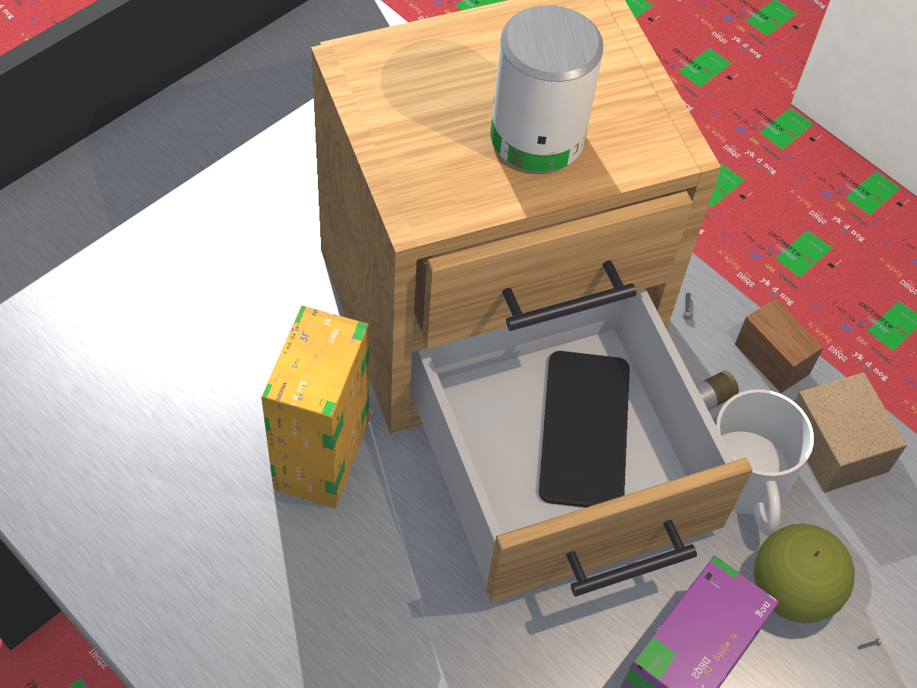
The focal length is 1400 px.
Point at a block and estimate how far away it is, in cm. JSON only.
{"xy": [778, 345], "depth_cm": 128.4}
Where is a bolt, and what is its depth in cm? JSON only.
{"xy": [688, 307], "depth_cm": 135.2}
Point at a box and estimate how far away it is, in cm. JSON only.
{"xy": [317, 405], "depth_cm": 109.2}
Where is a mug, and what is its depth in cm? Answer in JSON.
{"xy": [766, 449], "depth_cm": 127.7}
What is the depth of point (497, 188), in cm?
106.7
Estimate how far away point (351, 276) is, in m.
1.24
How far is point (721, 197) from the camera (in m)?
2.60
